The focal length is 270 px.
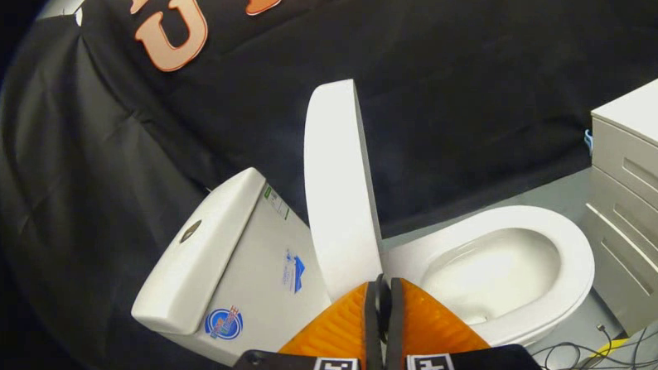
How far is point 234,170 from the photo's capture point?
1.177 meters

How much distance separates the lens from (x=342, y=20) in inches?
29.32

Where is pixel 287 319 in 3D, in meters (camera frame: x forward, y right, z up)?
(0.364, -0.072, -0.231)

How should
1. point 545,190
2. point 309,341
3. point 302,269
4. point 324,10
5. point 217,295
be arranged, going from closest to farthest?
point 309,341 < point 217,295 < point 302,269 < point 324,10 < point 545,190

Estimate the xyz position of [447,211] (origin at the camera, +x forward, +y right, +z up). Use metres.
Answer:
(1.200, 0.561, -0.150)

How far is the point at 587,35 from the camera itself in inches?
21.55

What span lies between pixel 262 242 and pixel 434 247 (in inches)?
13.79

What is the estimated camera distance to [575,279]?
0.275 m

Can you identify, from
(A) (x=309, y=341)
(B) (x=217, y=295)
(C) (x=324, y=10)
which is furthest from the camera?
(C) (x=324, y=10)

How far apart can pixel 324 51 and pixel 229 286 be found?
0.838 m

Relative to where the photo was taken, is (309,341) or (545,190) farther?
(545,190)

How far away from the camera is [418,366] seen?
6.3cm

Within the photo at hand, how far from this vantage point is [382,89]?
885mm

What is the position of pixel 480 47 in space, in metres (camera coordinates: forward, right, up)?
(0.736, 0.511, 0.569)

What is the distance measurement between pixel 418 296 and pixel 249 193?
0.409m

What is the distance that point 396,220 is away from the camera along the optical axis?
1.290 m

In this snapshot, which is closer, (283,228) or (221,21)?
(283,228)

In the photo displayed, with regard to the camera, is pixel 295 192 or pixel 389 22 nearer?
pixel 389 22

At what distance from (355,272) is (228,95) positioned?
3.301 ft

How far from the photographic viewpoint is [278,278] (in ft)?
1.349

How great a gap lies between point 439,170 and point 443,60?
1.708 ft

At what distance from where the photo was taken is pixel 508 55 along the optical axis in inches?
28.63

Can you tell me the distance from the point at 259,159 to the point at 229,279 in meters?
0.861
